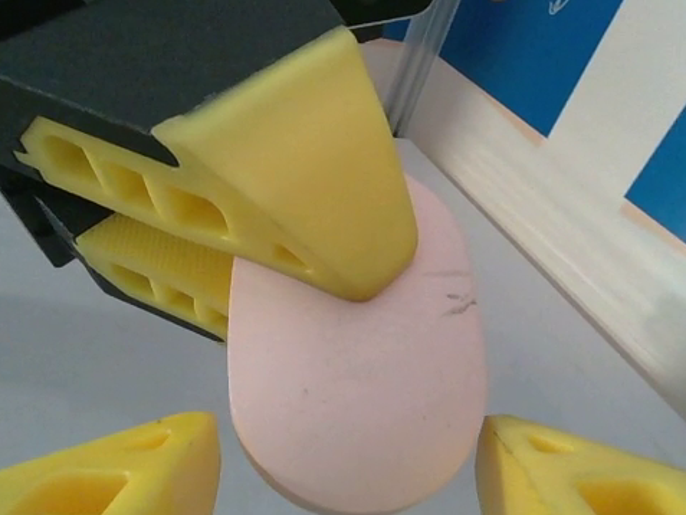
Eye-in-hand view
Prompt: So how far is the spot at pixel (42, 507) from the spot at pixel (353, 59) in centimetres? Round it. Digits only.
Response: 7

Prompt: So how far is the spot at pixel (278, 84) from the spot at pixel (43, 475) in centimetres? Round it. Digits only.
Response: 6

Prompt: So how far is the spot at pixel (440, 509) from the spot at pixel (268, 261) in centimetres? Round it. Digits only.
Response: 35

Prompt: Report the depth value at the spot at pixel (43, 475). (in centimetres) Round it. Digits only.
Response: 7

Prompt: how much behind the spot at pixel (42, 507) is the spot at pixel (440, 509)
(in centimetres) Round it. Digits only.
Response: 31

